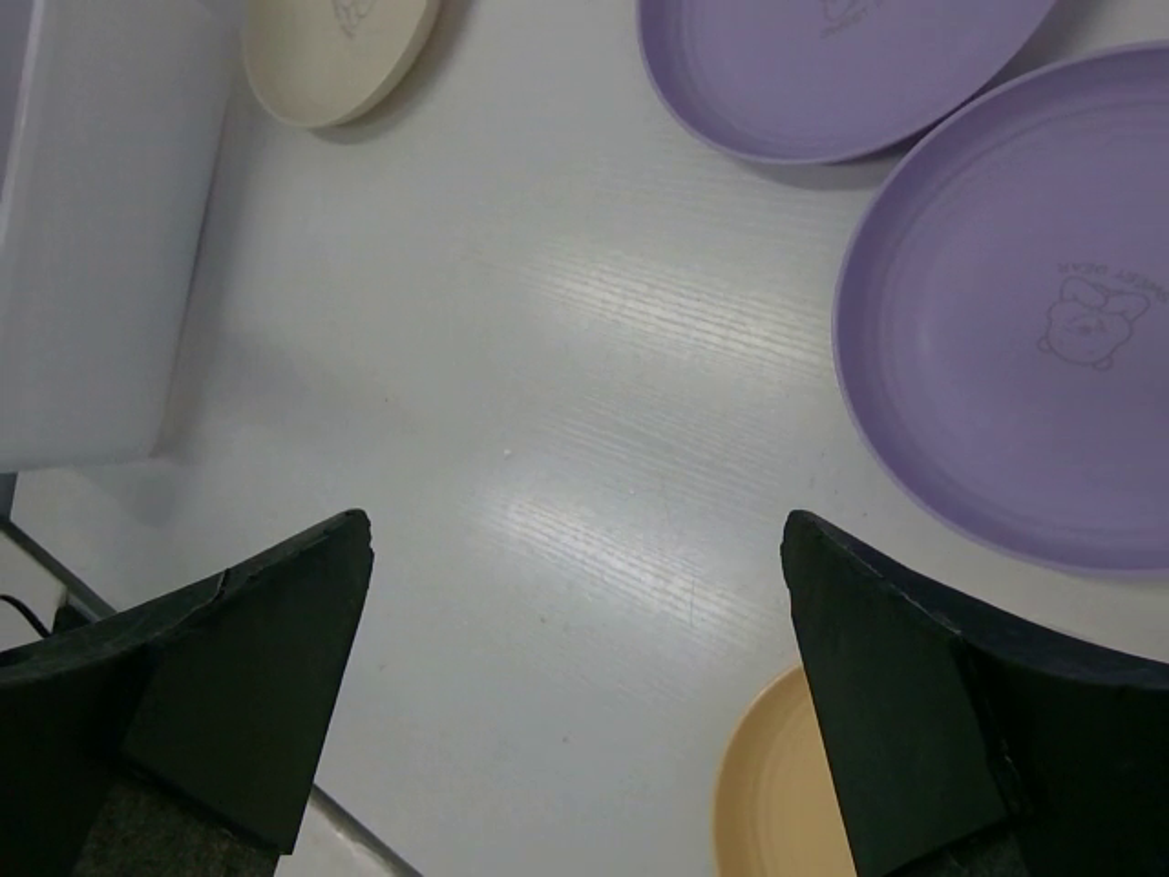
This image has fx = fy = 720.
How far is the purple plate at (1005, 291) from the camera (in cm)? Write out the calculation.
True size ≈ 18.6 cm
Opposite edges: (1001, 88), (1001, 547)
Size in pixels = 547 − 88 = 459 px
Distance = focal length × true size ÷ size in pixels = 720 × 18.6 ÷ 459 = 29.2 cm
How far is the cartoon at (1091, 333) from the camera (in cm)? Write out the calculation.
True size ≈ 3.2 cm
Opposite edges: (1082, 364), (1105, 287)
Size in pixels = √((1105 − 1082)² + (364 − 287)²) = 80 px
Distance = focal length × true size ÷ size in pixels = 720 × 3.2 ÷ 80 = 28.8 cm
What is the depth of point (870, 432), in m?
0.312
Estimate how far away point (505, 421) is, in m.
0.431
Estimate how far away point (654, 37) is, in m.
0.372
